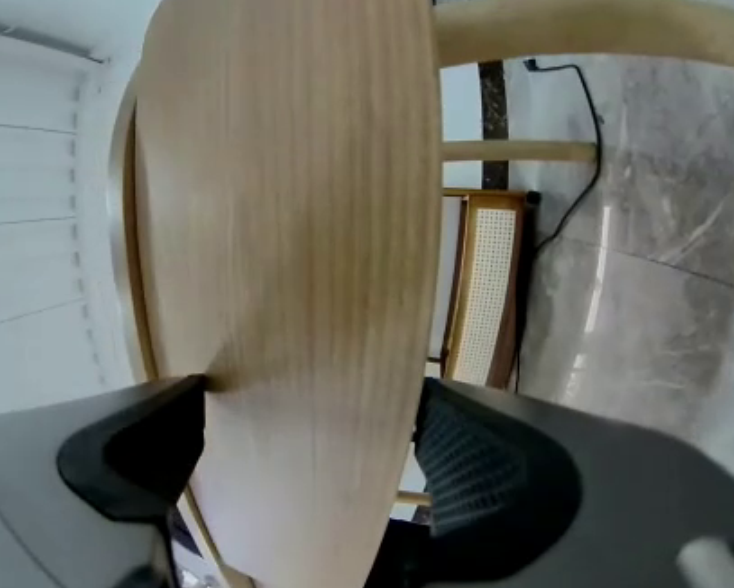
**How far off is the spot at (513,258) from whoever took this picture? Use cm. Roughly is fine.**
73cm.

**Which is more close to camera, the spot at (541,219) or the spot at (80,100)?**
The spot at (541,219).

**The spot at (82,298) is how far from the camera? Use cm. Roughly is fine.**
160cm.

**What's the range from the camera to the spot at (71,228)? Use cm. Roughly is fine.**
140cm.

